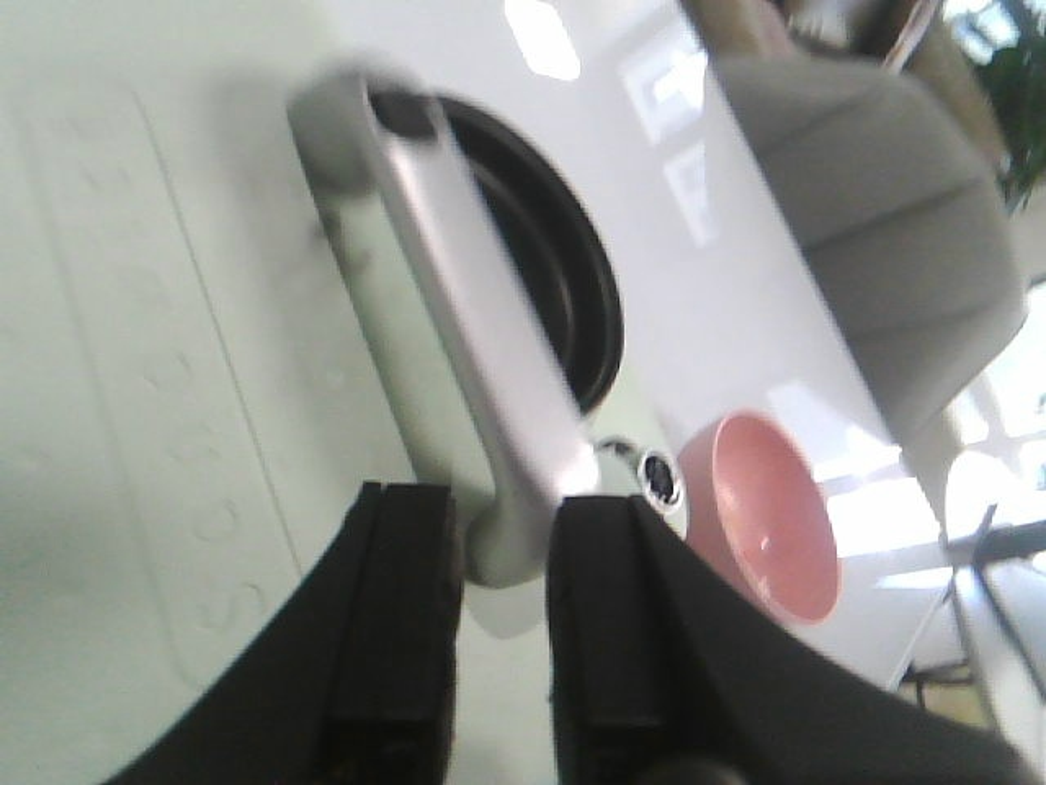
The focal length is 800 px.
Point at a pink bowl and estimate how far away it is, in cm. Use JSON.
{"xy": [760, 527], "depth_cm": 53.0}
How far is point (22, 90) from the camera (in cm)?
17.9
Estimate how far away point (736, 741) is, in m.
0.066
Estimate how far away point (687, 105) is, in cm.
79.0
